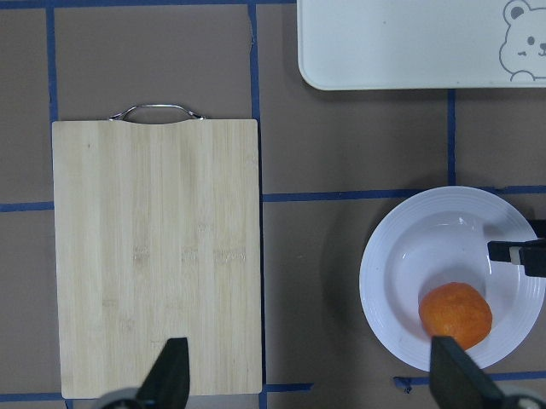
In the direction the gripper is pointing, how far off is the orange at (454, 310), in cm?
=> 26.3 centimeters
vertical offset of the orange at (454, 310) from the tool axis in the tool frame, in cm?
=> 8.6 centimeters down
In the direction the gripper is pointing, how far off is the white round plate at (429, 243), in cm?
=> 32.5 centimeters
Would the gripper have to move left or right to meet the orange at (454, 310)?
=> Right
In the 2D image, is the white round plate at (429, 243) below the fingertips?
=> No
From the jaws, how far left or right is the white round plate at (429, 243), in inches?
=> 7.0 inches to the right
